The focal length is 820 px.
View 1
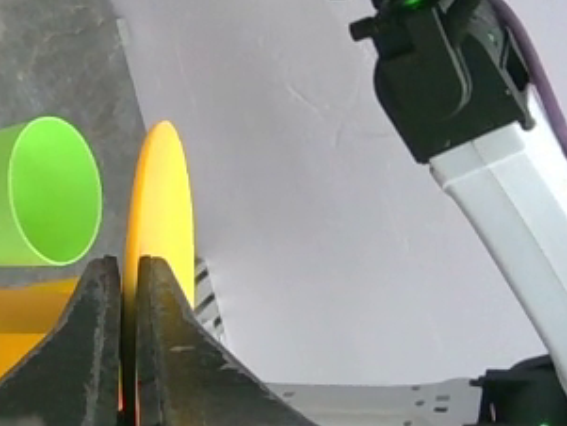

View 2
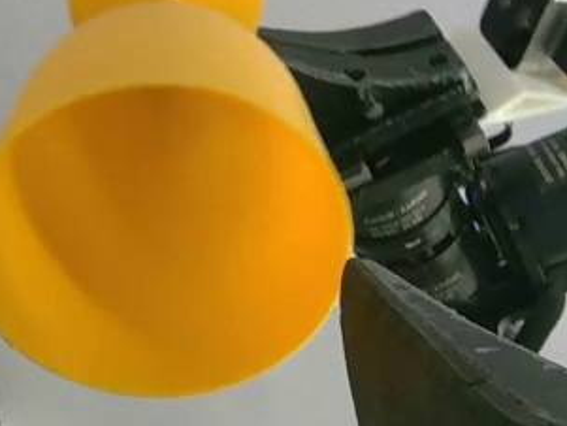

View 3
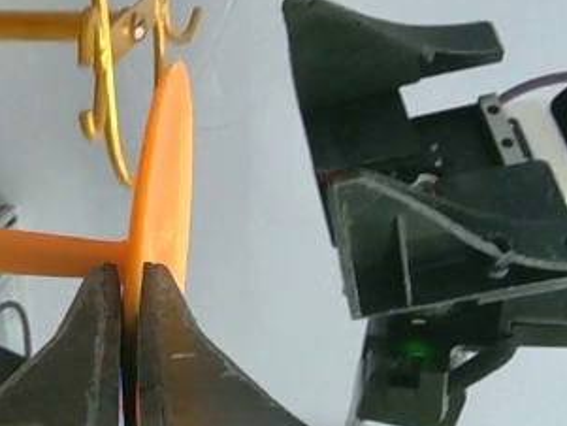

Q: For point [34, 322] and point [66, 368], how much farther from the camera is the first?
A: The gap is 0.89 m.
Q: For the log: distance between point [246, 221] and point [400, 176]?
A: approx 0.49 m
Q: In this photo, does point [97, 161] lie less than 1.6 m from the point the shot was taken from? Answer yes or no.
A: yes
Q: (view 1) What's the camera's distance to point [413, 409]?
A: The depth is 0.54 m.
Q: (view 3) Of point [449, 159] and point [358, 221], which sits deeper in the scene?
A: That's point [449, 159].
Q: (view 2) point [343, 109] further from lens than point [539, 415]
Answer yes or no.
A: yes
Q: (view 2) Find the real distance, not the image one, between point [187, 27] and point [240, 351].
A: Straight line: 0.08 m.
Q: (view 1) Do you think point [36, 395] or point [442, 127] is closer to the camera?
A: Point [36, 395], I think.
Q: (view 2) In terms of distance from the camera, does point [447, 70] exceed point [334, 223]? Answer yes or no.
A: yes
